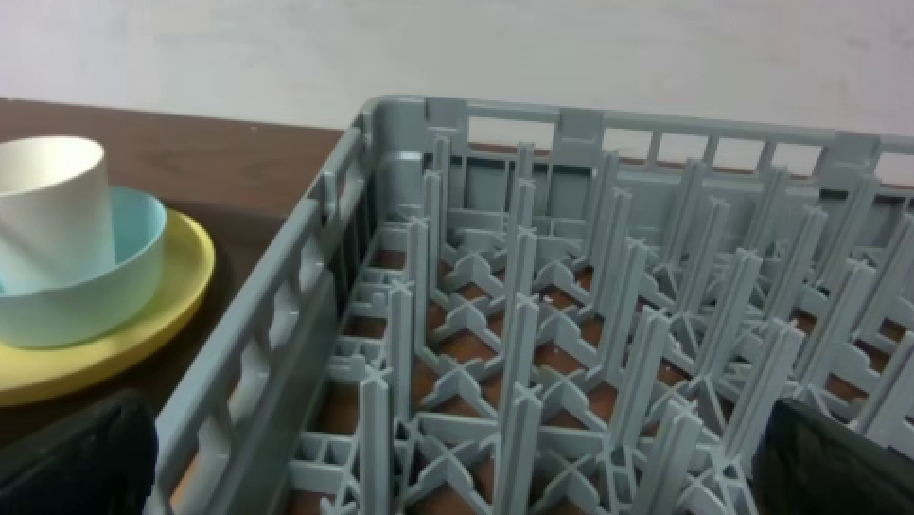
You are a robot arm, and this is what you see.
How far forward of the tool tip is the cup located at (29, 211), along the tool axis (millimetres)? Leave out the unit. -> 207
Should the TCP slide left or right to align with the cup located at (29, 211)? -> left
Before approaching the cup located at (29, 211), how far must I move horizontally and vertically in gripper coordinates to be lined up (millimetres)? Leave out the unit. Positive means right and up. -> [-212, -49]
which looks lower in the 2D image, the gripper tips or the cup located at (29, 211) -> the gripper tips
